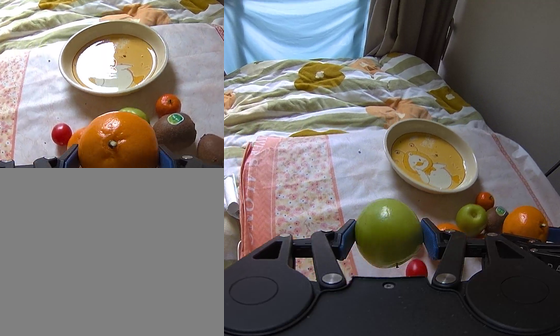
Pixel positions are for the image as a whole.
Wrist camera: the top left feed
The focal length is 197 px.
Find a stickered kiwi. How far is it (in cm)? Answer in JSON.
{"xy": [174, 127], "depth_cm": 24.1}
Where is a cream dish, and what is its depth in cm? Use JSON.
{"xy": [160, 45], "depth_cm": 35.3}
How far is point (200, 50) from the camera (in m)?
0.38
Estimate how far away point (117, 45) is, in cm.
39.1
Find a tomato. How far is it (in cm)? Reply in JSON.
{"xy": [61, 133], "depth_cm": 27.3}
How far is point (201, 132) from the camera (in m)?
0.28
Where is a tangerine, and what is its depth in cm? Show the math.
Pixel: (167, 105)
Edge pixels: (155, 108), (179, 100)
Size in the image = sqrt((179 - 155)**2 + (108 - 100)**2) = 25 px
Physical size ~ 3.8 cm
Depth = focal length * physical size / size in the image = 197 * 3.8 / 25 = 29.9 cm
